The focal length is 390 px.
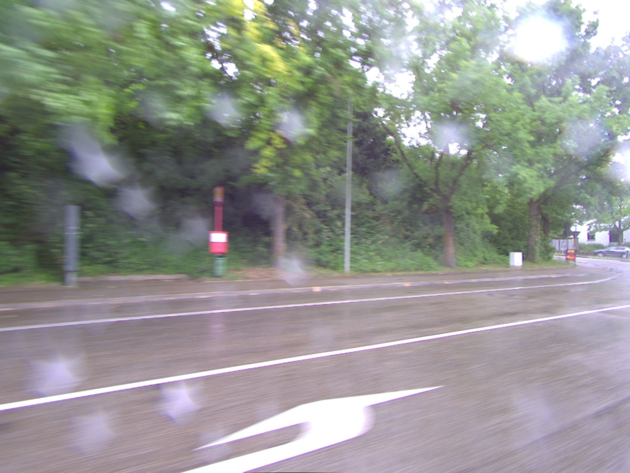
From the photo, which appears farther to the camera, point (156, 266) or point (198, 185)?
point (198, 185)

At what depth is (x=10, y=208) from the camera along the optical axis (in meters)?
12.4

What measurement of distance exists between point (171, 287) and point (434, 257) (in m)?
16.2

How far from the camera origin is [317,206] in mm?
21954

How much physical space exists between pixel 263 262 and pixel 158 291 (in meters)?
5.91

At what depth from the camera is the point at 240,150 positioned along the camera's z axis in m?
17.6

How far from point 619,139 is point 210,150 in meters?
28.8

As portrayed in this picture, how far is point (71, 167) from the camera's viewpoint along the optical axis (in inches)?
570

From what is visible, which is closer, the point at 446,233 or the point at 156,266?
the point at 156,266

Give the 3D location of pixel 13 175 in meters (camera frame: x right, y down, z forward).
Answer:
(-11.31, -2.19, 13.97)

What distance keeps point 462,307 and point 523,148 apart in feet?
33.4

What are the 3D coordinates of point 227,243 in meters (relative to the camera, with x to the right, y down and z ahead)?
(-3.88, 0.28, 16.99)

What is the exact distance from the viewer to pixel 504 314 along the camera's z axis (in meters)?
7.97

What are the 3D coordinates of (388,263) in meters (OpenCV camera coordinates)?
(3.60, 1.30, 19.47)

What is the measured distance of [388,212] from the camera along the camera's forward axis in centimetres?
2645

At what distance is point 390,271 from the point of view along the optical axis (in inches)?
722

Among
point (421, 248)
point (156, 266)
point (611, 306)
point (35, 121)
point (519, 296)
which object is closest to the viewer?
point (35, 121)

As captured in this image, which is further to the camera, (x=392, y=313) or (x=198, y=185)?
(x=198, y=185)

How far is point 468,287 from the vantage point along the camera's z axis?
41.2ft

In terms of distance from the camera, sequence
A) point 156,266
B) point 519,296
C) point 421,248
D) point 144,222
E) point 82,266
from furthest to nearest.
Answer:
point 421,248 → point 144,222 → point 156,266 → point 82,266 → point 519,296

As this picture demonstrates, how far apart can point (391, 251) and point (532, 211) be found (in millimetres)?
14905

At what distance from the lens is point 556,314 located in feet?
26.9

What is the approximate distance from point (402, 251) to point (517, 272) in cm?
562
